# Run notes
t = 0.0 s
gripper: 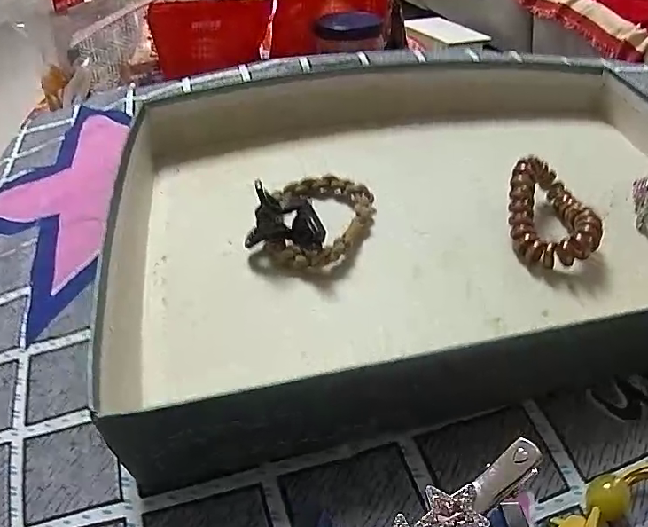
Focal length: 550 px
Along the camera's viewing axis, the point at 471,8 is 1.728m out.
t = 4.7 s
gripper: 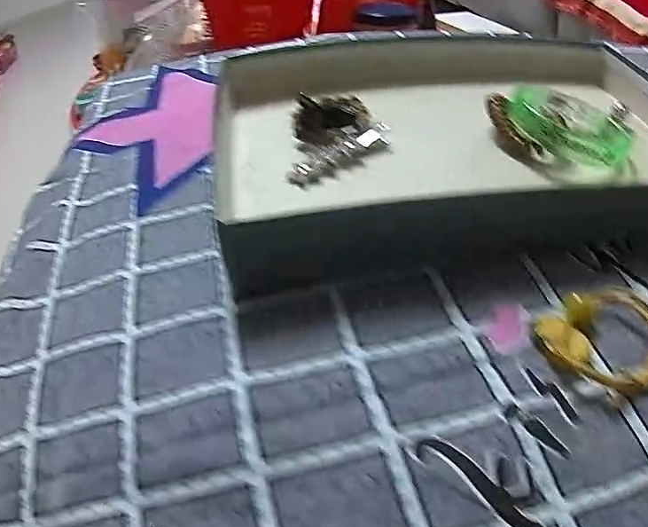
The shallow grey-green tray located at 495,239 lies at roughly 0.225m from the camera.
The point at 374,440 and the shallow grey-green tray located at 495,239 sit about 0.105m from each other.
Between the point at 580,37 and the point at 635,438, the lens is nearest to the point at 635,438.
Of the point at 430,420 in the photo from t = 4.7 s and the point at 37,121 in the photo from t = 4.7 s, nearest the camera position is the point at 430,420 in the photo from t = 4.7 s.
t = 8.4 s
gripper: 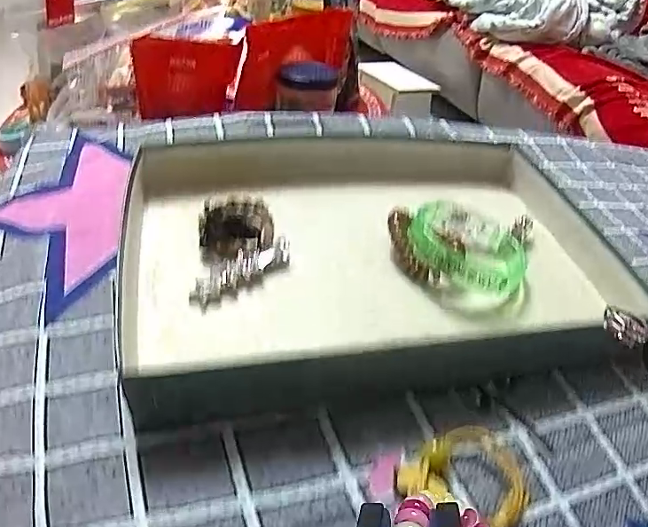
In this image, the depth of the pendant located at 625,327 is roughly 0.179m.
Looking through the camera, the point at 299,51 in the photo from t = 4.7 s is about 0.366m away.
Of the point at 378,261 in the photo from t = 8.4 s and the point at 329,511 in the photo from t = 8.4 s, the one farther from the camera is the point at 378,261 in the photo from t = 8.4 s.
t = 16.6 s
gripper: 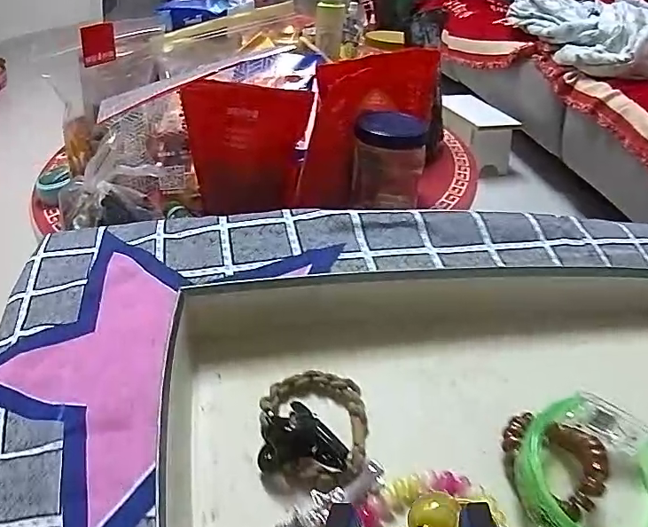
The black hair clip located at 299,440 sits 0.206m from the camera.
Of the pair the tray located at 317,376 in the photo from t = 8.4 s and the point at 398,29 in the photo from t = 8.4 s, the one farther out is the point at 398,29 in the photo from t = 8.4 s.
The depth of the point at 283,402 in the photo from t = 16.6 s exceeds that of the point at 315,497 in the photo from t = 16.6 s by 0.045m.
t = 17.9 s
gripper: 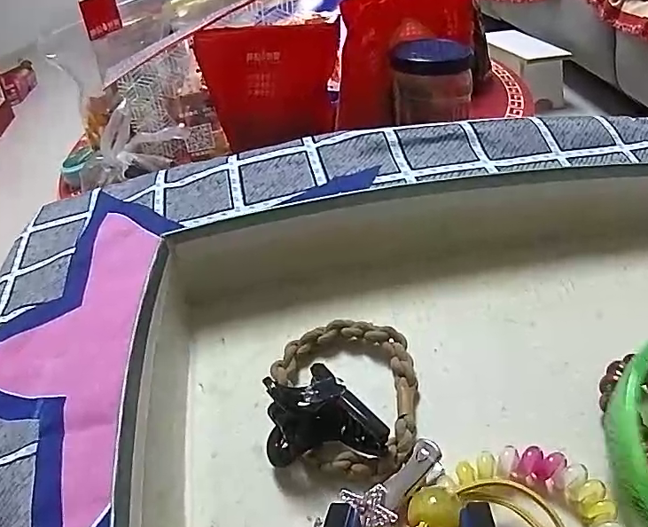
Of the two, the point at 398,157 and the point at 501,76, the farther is the point at 501,76.
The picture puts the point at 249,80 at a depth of 0.583m.
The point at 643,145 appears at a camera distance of 0.280m.
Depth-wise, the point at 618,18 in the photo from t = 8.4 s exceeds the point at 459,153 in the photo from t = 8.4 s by 1.091m.
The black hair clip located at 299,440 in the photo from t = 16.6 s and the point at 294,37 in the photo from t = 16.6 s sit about 0.873m from each other.
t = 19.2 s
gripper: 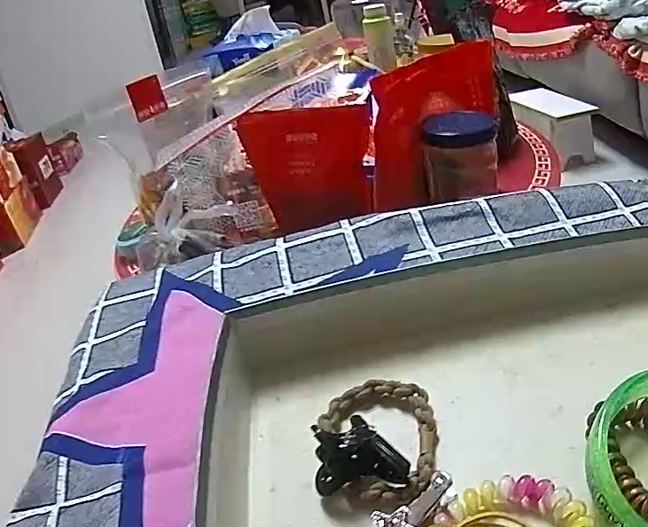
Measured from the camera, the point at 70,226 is 2.212m away.
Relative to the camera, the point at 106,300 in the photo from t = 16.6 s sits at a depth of 0.303m.
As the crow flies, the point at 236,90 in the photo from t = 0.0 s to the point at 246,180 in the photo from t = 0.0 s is 0.060m.
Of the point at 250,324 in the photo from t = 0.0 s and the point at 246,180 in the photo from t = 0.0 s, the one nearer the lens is the point at 250,324 in the photo from t = 0.0 s.
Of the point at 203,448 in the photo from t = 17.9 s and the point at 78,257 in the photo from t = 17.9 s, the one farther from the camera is the point at 78,257 in the photo from t = 17.9 s.
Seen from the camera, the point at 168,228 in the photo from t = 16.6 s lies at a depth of 0.361m.
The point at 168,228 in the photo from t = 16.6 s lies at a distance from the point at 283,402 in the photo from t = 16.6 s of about 0.171m.
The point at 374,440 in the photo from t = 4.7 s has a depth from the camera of 0.169m.
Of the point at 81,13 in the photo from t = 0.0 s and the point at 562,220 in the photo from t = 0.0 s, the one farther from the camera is the point at 81,13 in the photo from t = 0.0 s.
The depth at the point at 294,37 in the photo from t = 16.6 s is 0.934m.
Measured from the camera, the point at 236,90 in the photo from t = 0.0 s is 0.293m away.
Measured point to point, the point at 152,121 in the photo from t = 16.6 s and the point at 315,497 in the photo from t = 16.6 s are 0.604m apart.
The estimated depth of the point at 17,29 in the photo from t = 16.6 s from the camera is 3.659m.
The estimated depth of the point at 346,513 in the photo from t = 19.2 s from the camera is 0.181m.
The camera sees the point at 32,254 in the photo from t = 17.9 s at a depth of 0.277m.
